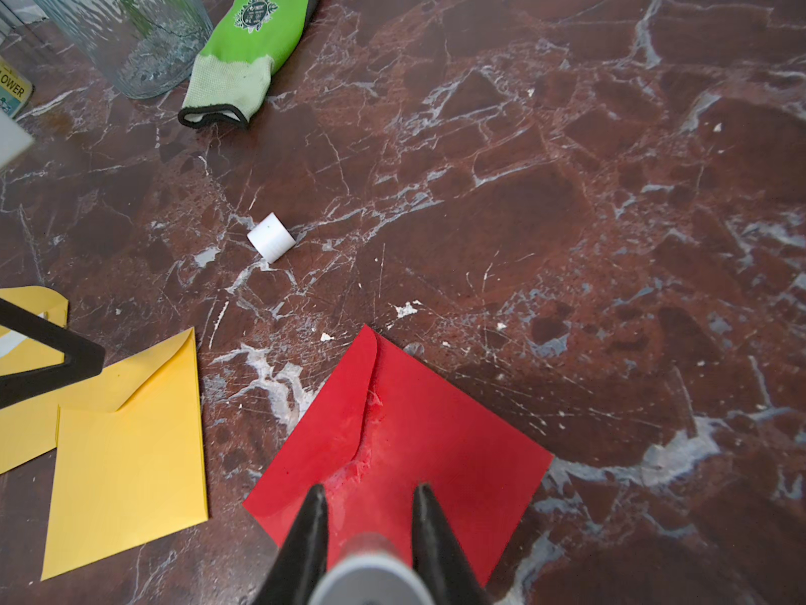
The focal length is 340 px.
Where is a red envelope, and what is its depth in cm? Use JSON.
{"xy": [398, 419], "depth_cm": 17.4}
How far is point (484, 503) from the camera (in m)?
0.153
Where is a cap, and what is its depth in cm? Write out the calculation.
Pixel: (271, 237)
Edge pixels: (256, 250), (284, 227)
Span in pixels = √((284 - 256)² + (250 - 227)²) = 36 px
Real span ≈ 2.3 cm
Distance = focal length × real span / span in pixels = 340 × 2.3 / 36 = 21.7 cm
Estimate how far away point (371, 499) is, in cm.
16.3
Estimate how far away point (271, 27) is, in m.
0.317
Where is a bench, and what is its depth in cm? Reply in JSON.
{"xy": [628, 209], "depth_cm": 18.6}
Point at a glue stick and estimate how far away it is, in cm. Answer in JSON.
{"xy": [369, 555], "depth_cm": 7.2}
